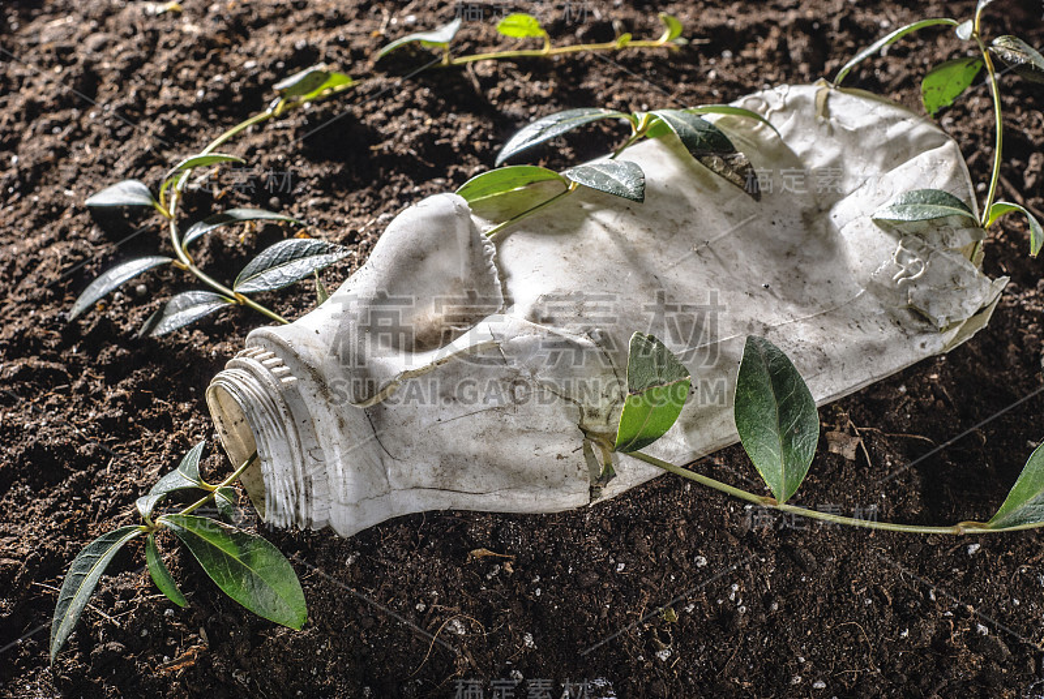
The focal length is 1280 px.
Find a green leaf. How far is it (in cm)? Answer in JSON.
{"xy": [775, 416], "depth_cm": 29.5}
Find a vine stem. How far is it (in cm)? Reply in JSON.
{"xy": [563, 50], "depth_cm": 42.9}
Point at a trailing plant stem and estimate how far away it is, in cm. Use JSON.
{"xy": [820, 514], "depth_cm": 30.5}
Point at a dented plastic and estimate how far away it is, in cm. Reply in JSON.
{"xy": [573, 305], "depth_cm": 30.4}
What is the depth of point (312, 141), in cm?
40.6
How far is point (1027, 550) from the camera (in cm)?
33.4
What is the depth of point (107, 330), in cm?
36.5
